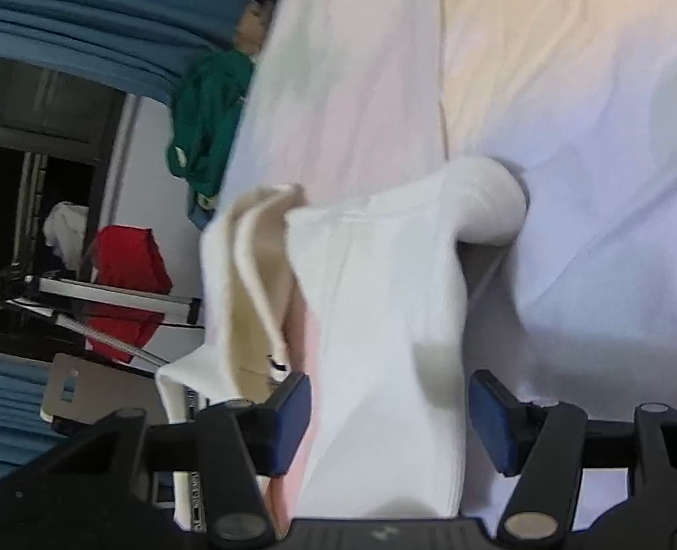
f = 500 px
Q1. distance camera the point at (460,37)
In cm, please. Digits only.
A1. 24

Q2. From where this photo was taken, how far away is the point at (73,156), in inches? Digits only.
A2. 62

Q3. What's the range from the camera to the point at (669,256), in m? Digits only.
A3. 0.13

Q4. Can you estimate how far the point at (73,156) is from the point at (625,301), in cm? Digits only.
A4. 183

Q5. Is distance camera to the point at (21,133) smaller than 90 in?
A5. yes

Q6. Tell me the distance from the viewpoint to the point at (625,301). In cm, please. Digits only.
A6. 14

